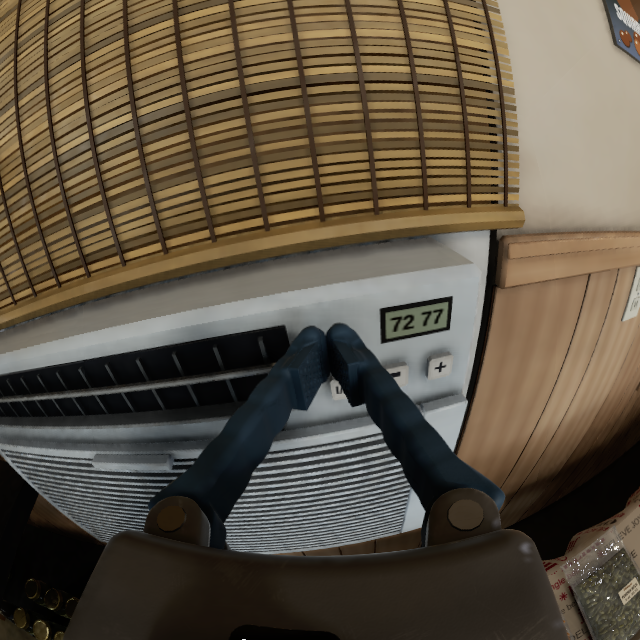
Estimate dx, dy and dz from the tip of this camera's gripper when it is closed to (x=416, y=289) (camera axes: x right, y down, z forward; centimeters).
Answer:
(6.3, -3.8, 2.7)

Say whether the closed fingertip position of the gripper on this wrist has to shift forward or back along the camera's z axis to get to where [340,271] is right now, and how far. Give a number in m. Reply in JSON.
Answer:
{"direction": "forward", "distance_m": 0.046}

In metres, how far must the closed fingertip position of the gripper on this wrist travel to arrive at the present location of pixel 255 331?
0.057

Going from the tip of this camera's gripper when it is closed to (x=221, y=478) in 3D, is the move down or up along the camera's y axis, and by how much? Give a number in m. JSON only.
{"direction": "down", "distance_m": 0.035}

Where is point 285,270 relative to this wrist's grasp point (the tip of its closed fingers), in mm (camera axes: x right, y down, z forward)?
(-33, -56, 64)

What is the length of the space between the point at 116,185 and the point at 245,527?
42.6cm

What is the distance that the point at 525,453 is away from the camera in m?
0.538

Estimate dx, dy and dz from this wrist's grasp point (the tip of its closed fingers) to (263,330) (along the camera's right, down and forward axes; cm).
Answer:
(-4.3, -0.9, 2.7)

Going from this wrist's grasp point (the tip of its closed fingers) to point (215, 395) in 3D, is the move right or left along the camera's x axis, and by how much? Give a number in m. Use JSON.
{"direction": "left", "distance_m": 0.089}

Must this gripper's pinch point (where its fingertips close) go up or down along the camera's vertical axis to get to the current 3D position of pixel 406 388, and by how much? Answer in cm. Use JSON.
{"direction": "down", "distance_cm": 4.3}

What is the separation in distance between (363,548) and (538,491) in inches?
25.22

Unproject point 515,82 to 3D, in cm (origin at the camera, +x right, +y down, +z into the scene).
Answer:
(20.6, -25.1, 20.0)

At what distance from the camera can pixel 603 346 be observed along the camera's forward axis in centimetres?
40.5

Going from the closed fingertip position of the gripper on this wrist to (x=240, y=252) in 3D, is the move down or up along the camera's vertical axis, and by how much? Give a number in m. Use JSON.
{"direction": "up", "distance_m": 0.071}

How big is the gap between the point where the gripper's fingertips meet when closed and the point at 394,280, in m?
0.070

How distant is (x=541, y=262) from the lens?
0.940ft

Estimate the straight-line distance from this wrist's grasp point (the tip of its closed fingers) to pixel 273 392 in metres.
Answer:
0.060

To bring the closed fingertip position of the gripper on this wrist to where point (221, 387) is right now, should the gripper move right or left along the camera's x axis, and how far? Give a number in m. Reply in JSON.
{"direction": "left", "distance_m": 0.082}

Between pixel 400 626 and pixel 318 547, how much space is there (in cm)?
47.6

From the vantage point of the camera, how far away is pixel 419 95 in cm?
19.2
